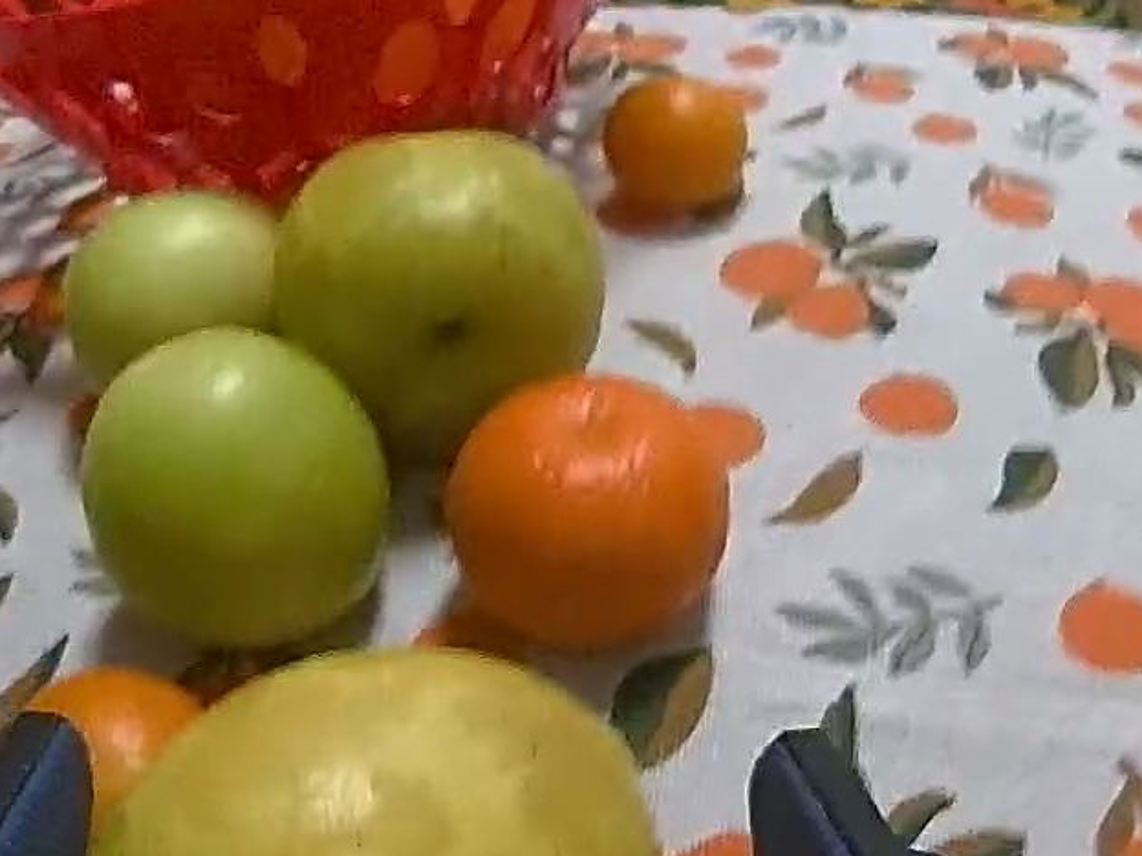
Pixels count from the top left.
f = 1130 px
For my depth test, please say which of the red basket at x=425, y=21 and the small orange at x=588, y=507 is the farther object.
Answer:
red basket
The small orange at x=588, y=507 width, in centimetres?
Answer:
4.4
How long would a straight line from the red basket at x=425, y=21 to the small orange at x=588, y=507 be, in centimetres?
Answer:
12.6
